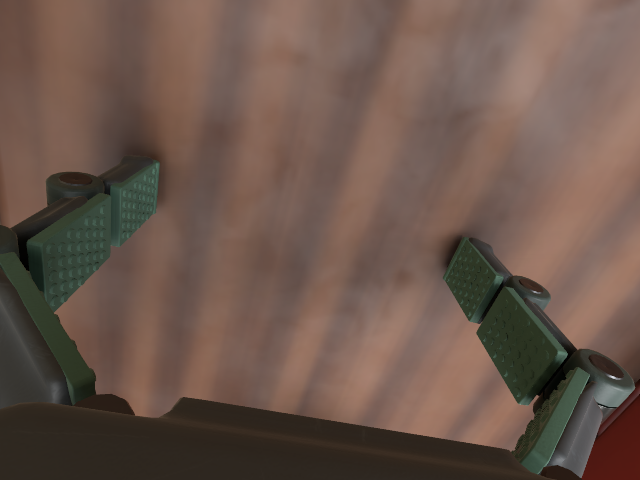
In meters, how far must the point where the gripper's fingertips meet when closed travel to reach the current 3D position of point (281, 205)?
0.017

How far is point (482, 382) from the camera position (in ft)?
0.750

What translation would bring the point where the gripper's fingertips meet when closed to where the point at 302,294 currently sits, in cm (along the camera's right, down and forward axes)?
(-0.6, 3.6, 2.4)

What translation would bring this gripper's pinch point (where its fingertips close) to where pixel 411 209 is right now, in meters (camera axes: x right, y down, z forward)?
(0.045, -0.007, 0.003)

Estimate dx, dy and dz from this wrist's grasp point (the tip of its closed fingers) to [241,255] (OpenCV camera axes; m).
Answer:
(-0.036, 0.015, 0.013)

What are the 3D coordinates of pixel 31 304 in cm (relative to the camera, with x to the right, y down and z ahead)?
(-5.7, 1.3, 7.4)

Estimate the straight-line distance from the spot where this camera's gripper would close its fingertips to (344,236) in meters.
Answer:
0.018

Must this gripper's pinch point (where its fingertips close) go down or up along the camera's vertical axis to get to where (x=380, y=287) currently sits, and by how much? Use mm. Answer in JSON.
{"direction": "down", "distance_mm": 32}

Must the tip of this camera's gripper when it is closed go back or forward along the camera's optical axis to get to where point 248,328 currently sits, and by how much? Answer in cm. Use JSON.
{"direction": "forward", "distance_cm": 3.5}

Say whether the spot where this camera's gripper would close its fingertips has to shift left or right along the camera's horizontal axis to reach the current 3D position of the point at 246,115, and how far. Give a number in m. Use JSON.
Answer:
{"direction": "left", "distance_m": 0.027}

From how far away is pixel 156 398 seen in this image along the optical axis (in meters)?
0.230

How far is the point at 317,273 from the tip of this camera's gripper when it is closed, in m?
0.031

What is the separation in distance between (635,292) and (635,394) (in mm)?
78

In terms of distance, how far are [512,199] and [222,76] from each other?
137mm

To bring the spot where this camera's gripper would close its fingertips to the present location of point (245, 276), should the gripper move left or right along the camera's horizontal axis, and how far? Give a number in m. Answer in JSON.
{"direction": "left", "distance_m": 0.035}

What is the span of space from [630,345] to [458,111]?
0.180 meters

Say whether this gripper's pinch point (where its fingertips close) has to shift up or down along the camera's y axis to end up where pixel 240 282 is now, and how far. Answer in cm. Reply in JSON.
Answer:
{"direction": "down", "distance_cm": 2.9}

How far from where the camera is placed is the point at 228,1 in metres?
0.133

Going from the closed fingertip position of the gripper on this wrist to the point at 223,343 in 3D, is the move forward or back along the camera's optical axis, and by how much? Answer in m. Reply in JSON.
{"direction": "forward", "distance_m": 0.040}

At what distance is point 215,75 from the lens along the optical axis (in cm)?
14.4
